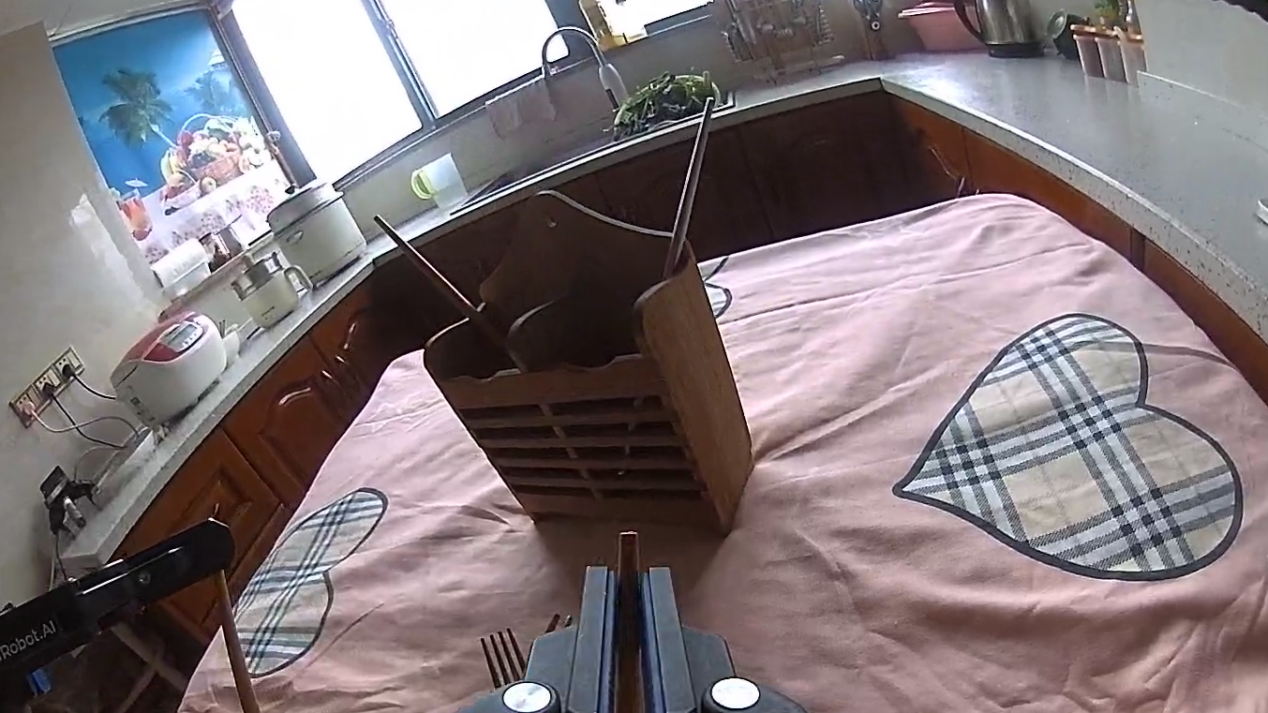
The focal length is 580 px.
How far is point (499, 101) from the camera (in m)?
1.677
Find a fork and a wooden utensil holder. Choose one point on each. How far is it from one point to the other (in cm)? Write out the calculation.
Fork: pixel (501, 651), depth ≈ 29.8 cm
Wooden utensil holder: pixel (642, 439), depth ≈ 28.4 cm
Gap in the image plane ≈ 14.0 cm
Depth gap = 29.8 - 28.4 = 1.4 cm
Distance = √(gap in the image plane² + depth gap²) = √(14.0² + 1.4²) = 14.1 cm
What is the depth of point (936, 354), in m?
0.342
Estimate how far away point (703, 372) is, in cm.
28.2
